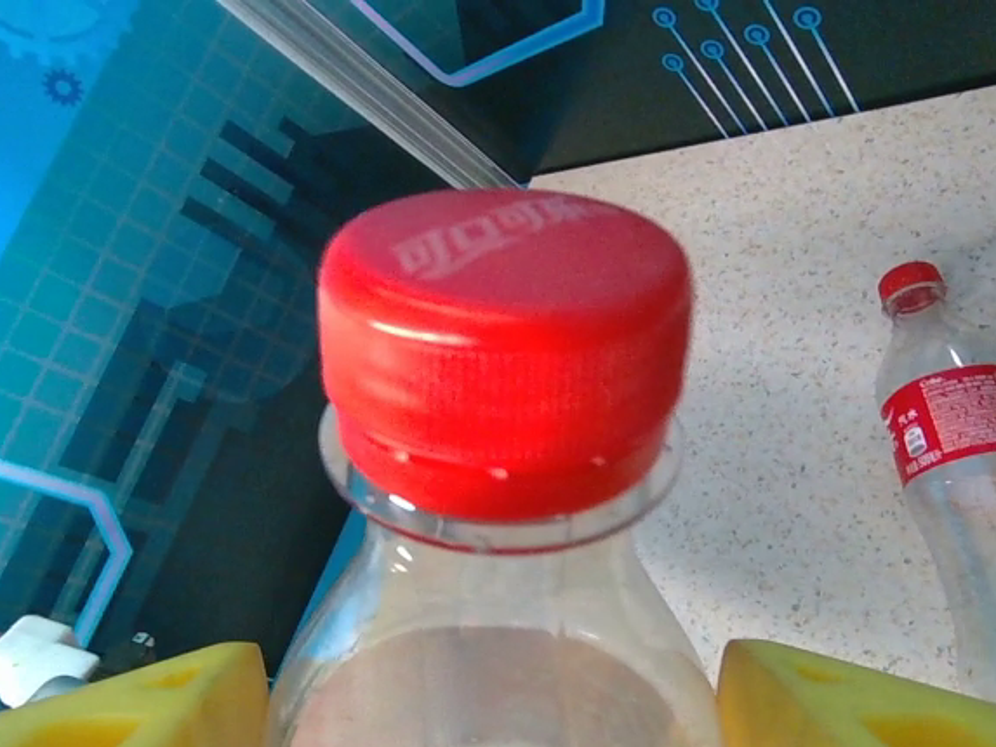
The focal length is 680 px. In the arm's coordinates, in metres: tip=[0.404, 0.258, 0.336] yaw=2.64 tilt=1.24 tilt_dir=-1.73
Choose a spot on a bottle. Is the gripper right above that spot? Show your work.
Bottle: pixel (496, 673)
Where the gripper would land: (490, 676)
Offset right in the image ~ 0.013 m
Offset up in the image ~ -0.004 m
Image right, in the arm's axes = (cos(yaw), sin(yaw)) = (cos(2.64), sin(2.64)) = (-0.877, 0.481)
Image up, in the arm's axes = (-sin(yaw), cos(yaw)) = (-0.481, -0.877)
Move = offset right * image right + offset up * image up = 0.013 * (-0.877, 0.481) + (-0.004) * (-0.481, -0.877) = (-0.009, 0.010) m
Goal = tip + move = (0.404, 0.258) + (-0.009, 0.010) = (0.395, 0.268) m
Distance to move = sqrt((-0.009)**2 + 0.010**2) = 0.013 m
Lined up (within 0.02 m)? 0.013 < 0.02, so yes
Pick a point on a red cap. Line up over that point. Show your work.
Red cap: pixel (506, 329)
Where the gripper would land: (490, 676)
Offset right in the image ~ 0.039 m
Offset up in the image ~ 0.014 m
Image right, in the arm's axes = (cos(yaw), sin(yaw)) = (cos(2.64), sin(2.64)) = (-0.877, 0.481)
Image up, in the arm's axes = (-sin(yaw), cos(yaw)) = (-0.481, -0.877)
Move = offset right * image right + offset up * image up = 0.039 * (-0.877, 0.481) + 0.014 * (-0.481, -0.877) = (-0.041, 0.006) m
Goal = tip + move = (0.404, 0.258) + (-0.041, 0.006) = (0.363, 0.264) m
Distance to move = sqrt((-0.041)**2 + 0.006**2) = 0.041 m
Lined up before moving (within 0.02 m)? 0.041 >= 0.02, so no
